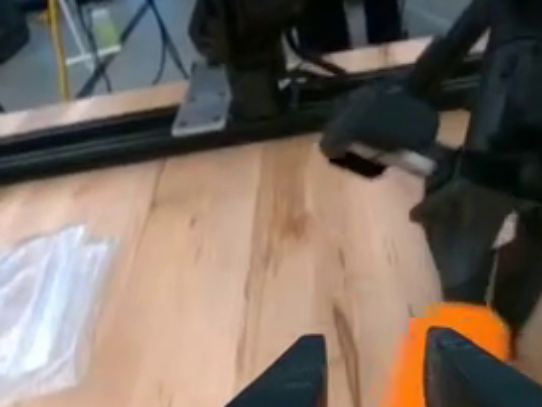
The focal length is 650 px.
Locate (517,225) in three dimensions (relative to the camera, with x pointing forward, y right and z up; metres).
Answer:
(0.304, 0.120, -0.011)

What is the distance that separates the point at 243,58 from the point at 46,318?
26.8 centimetres

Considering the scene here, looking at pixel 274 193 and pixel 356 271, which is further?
pixel 274 193

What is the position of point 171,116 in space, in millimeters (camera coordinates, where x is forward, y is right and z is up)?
(641, -95, 83)

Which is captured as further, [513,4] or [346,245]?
[346,245]

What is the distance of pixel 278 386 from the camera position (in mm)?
81

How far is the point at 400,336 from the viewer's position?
1.174ft

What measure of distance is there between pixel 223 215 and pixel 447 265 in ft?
0.782

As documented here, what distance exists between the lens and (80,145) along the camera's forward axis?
2.091 ft

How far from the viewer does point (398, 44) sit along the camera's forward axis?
699 mm

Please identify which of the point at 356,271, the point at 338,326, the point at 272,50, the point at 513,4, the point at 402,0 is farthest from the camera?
the point at 402,0

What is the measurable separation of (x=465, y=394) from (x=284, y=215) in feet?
1.334

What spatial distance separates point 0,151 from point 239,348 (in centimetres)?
40.4

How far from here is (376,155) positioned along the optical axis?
0.979ft

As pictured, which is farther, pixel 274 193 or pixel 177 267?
pixel 274 193

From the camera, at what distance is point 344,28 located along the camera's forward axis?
0.930 metres

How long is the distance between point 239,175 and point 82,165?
164mm

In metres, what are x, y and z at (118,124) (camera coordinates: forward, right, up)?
(0.652, -0.148, 0.077)

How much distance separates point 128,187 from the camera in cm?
57.8

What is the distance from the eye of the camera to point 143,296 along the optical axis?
0.442 meters

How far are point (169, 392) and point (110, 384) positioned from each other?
0.040 metres

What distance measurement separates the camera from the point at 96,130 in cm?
65.5

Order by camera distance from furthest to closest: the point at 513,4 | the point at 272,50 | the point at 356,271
the point at 272,50 → the point at 356,271 → the point at 513,4
